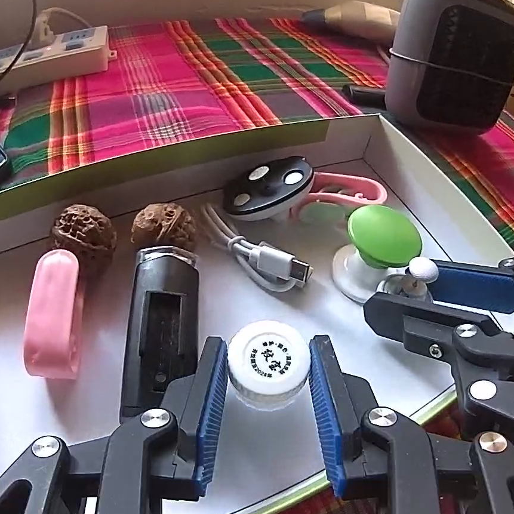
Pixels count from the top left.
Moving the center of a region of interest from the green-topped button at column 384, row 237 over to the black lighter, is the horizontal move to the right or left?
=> left
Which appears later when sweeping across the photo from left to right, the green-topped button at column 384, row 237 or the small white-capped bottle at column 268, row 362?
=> the green-topped button
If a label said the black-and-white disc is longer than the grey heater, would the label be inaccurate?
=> yes
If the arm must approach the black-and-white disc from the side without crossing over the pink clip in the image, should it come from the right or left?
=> right
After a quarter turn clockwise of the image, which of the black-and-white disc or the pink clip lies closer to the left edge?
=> the pink clip
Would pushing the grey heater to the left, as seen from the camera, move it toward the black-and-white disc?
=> yes
